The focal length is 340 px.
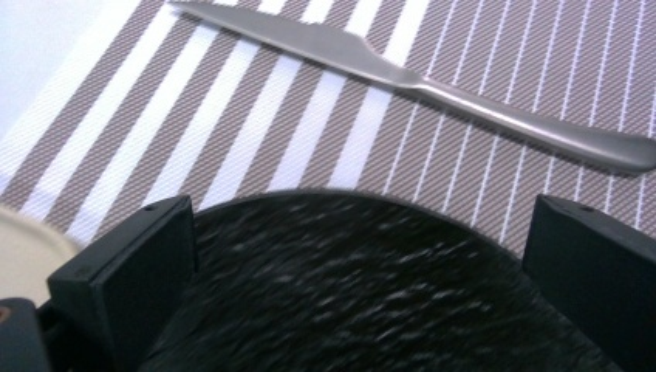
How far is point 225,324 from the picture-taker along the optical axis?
0.111 metres

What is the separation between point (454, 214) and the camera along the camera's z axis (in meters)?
0.139

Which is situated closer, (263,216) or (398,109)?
(263,216)

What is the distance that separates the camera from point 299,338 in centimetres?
11.1

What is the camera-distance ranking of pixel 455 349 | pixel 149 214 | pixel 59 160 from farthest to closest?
pixel 59 160 → pixel 455 349 → pixel 149 214

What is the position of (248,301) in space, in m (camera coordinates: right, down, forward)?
(-0.027, 0.039, 0.113)

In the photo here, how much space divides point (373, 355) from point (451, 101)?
112 millimetres

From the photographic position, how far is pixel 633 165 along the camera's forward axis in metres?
0.142

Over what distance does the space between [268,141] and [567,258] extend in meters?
0.113

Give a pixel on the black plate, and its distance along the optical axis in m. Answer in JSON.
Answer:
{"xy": [364, 285], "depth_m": 0.115}

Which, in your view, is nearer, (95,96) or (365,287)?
(365,287)

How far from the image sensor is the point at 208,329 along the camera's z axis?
11.0 cm

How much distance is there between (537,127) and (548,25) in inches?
2.41

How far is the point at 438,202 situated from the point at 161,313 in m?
0.108

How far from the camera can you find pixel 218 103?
0.498 ft

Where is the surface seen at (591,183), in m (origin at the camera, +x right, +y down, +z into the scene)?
(0.114, -0.001, 0.144)

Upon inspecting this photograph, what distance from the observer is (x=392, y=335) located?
11.2 centimetres

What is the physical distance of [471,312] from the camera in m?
0.111
